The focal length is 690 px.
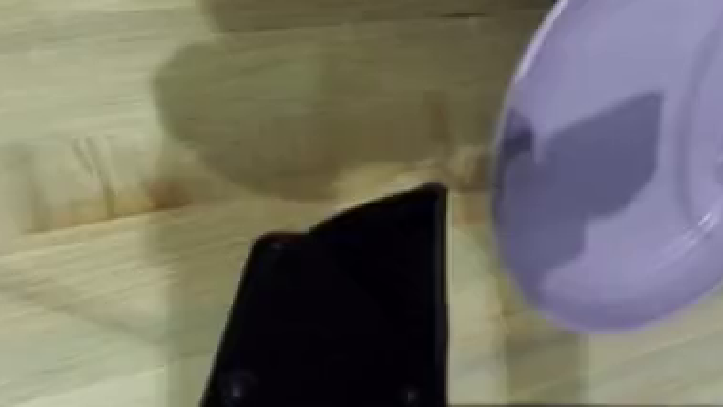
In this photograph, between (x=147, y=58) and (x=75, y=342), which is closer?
(x=147, y=58)

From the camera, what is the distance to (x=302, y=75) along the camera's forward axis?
0.407 meters

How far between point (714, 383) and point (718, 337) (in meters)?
0.044

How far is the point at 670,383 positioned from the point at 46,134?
50.6cm

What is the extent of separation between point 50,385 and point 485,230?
27.3 centimetres

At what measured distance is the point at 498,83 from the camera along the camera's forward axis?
45.0 centimetres

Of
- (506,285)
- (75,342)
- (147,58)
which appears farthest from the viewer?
(506,285)

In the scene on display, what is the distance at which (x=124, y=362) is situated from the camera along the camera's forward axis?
41.6cm

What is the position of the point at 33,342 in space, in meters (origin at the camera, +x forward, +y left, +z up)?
(0.398, 0.172, -0.073)

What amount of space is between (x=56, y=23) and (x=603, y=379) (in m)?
0.455

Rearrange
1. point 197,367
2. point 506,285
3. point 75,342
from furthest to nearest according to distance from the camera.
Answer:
point 506,285 → point 197,367 → point 75,342

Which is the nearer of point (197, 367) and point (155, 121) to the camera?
point (155, 121)

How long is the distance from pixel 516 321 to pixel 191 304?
0.227 metres

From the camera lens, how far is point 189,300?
1.377ft

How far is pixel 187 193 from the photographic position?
404 millimetres

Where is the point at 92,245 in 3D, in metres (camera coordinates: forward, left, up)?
(0.395, 0.142, -0.022)

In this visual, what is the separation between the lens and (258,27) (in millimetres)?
393

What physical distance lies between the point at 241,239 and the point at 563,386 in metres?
0.282

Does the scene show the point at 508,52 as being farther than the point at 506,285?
No

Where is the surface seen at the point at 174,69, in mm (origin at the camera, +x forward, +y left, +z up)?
(385, 99, 72)

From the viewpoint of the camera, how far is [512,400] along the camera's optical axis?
51.9cm

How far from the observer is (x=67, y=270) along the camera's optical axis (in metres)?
0.394

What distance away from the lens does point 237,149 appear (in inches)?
16.00
